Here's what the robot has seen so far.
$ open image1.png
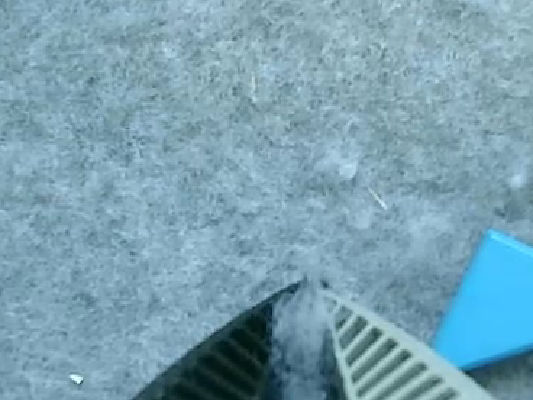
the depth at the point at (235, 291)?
5.9 inches.
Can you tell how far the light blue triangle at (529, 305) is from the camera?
4.7 inches.
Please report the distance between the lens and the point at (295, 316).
5.0 inches.
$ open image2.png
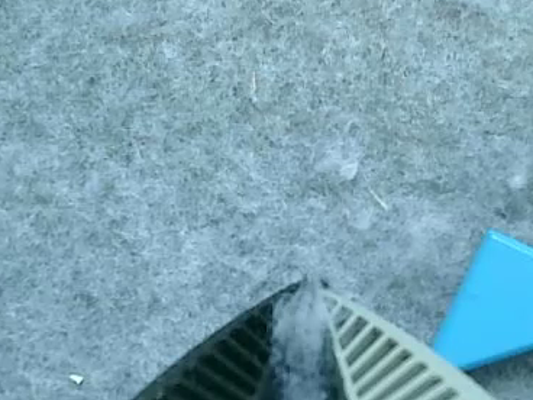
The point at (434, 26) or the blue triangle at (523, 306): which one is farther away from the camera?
The point at (434, 26).
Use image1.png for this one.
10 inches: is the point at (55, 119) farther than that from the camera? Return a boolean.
False
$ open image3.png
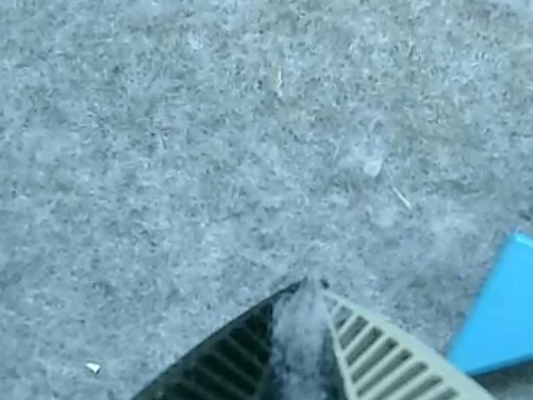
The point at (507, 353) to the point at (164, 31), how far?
4.4 inches.
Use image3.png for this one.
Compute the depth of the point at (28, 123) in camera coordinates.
6.9 inches.
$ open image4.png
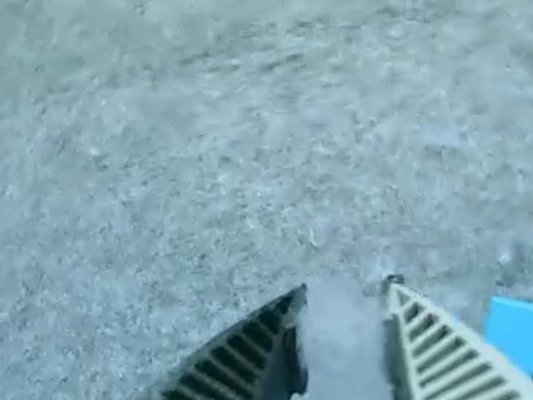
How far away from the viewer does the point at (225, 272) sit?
9.1 inches.
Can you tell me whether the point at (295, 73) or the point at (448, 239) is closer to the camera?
The point at (448, 239).
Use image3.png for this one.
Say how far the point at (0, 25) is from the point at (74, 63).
1.0 inches.
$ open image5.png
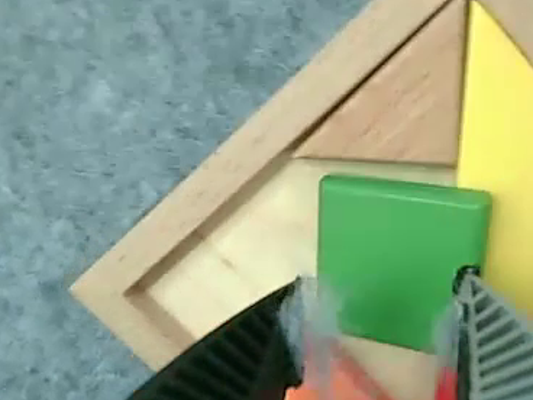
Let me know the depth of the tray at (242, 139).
5.5 inches.
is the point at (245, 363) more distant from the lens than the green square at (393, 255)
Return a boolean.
False
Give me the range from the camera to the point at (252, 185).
5.7 inches.
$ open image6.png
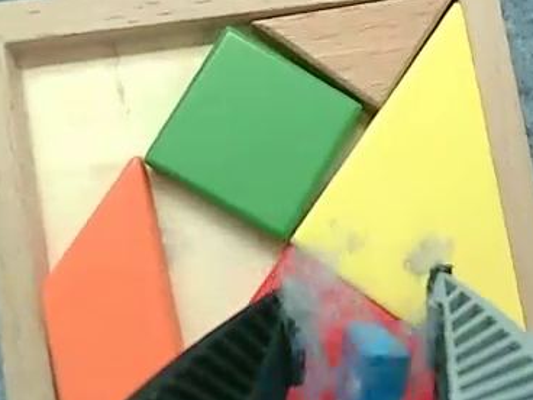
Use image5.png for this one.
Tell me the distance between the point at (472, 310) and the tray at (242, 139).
2.3 inches.
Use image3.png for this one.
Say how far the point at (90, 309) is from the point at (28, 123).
2.0 inches.
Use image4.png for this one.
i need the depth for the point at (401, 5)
9.0 inches.
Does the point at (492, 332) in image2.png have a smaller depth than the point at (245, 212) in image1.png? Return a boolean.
True
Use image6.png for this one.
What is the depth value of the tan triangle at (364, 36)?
5.8 inches.
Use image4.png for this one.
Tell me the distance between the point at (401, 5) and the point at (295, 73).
1.8 inches.
